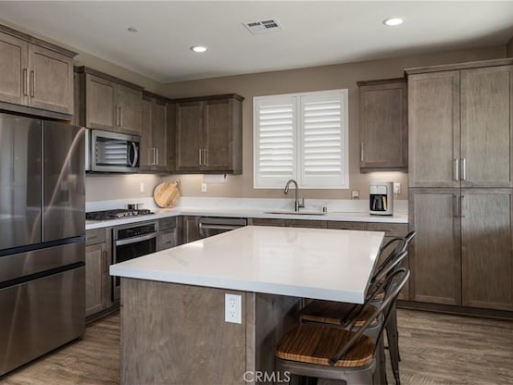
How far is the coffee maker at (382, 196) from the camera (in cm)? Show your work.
Edges: (381, 182), (381, 215)
Real size ≈ 34.3 cm
Apparent size = 215 − 182 = 33 px
Focal length ≈ 400 px
Depth = focal length × real size ÷ apparent size = 400 × 34.3 ÷ 33 = 415.8 cm
